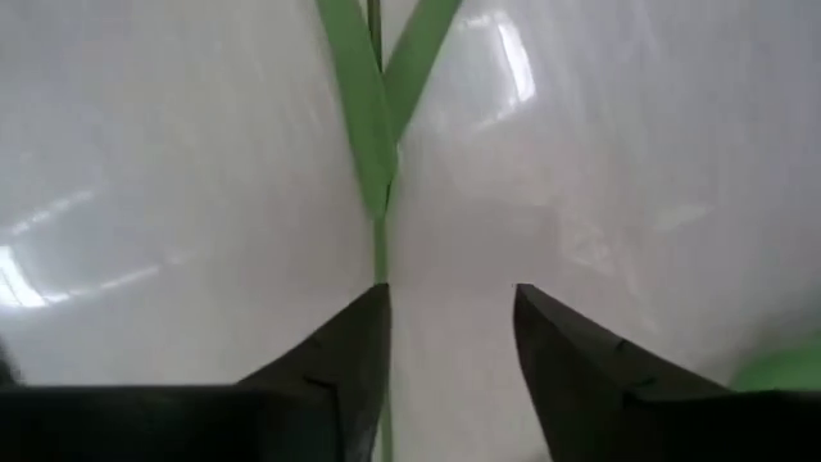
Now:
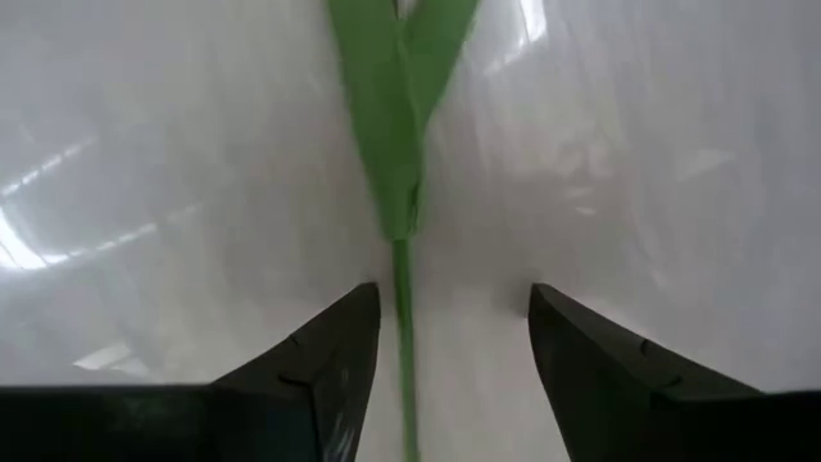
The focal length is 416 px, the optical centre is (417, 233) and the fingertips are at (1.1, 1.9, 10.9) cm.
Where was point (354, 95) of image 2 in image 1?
[347, 133]
